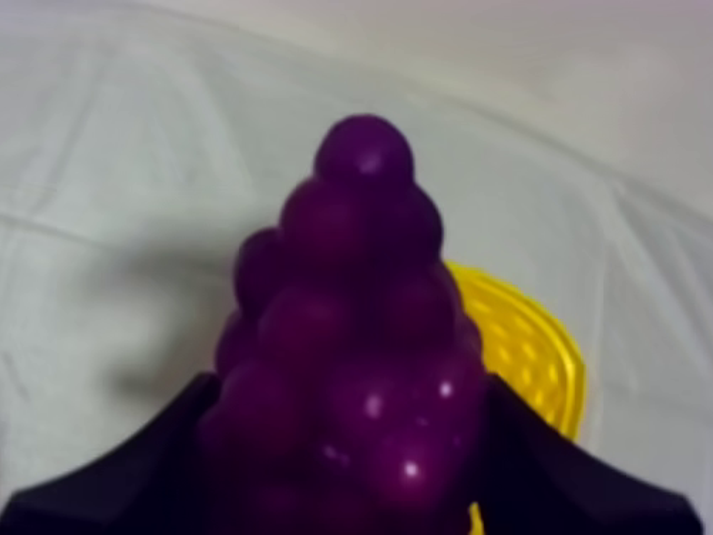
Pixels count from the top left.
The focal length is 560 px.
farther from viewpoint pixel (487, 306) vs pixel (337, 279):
Pixel (487, 306).
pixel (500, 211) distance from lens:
41.9 cm.
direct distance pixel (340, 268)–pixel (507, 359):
26.2 cm.
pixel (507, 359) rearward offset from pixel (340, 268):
23.5 cm.
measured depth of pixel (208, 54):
38.7 cm.
